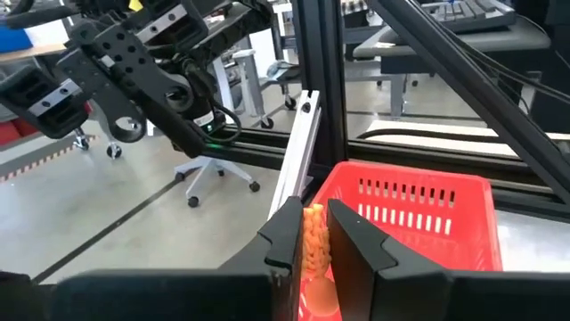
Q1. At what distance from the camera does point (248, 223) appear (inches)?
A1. About 58.2 inches

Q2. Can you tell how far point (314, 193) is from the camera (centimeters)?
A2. About 31.6 centimeters

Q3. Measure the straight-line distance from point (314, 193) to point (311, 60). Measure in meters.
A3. About 0.139 meters

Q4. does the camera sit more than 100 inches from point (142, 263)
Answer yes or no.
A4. No

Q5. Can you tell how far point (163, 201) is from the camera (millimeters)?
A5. About 1762 millimeters

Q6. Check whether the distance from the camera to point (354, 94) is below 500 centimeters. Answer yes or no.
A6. Yes

